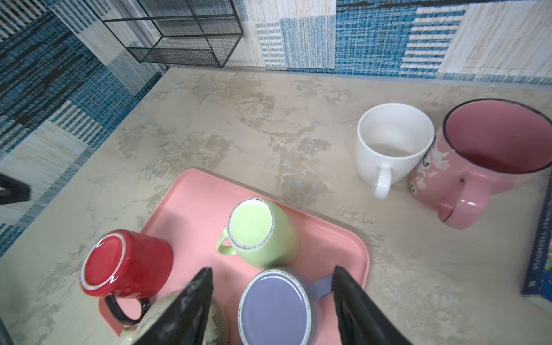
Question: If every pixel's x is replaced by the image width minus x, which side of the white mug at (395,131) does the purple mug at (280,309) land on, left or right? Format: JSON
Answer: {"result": "right"}

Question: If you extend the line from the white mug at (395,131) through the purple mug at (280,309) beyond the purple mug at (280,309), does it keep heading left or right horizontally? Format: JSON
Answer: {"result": "left"}

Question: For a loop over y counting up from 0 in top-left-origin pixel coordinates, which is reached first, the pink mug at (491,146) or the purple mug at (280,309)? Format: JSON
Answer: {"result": "the pink mug"}

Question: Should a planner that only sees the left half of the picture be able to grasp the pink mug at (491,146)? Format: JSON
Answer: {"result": "no"}

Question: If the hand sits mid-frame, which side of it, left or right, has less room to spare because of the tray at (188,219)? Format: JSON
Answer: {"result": "left"}

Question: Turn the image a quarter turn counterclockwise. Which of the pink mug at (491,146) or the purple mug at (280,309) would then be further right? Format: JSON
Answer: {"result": "the purple mug"}

